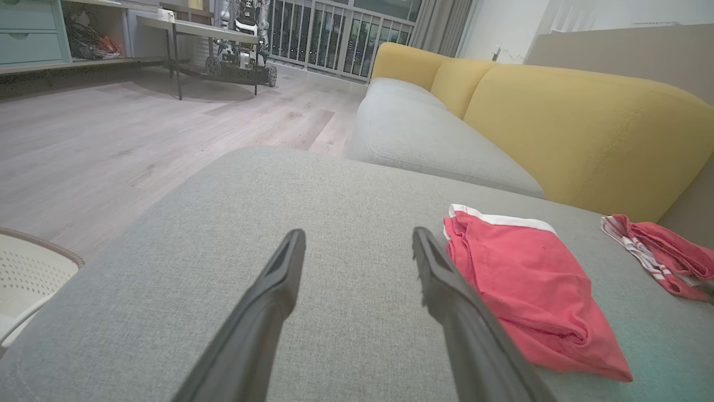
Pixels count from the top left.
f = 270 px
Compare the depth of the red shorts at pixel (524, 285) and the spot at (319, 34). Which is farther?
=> the spot at (319, 34)
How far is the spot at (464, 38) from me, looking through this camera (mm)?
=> 3145 mm
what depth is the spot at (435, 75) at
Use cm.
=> 268.0 cm
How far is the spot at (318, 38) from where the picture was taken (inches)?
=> 145.1 in
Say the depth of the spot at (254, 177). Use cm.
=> 39.3 cm
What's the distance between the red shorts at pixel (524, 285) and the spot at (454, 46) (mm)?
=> 3998 mm
